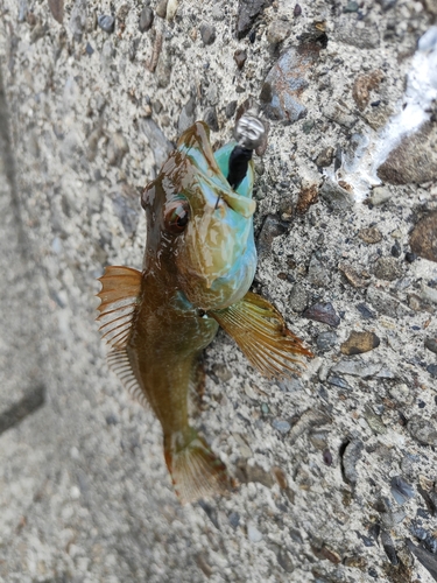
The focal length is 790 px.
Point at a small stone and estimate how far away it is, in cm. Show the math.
Position in the image: (288, 84)
Opposite edges: (273, 119), (304, 44)
Size in the image = √((304 - 273)² + (119 - 44)²) = 81 px
Physical size ≈ 2.1 cm
Depth = focal length · physical size / size in the image = 790 · 2.1 / 81 = 20.5 cm
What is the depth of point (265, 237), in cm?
22.1
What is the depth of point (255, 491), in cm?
26.1
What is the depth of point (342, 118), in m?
0.20
